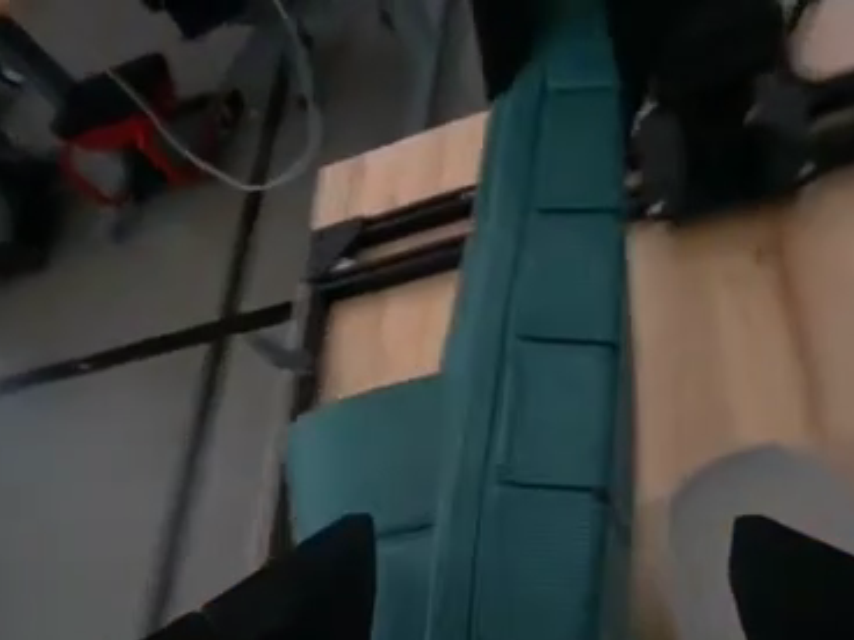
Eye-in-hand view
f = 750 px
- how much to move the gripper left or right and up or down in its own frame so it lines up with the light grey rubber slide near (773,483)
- 3.9 in to the right / 2.6 in down
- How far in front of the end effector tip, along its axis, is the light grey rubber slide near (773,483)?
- 6.6 in
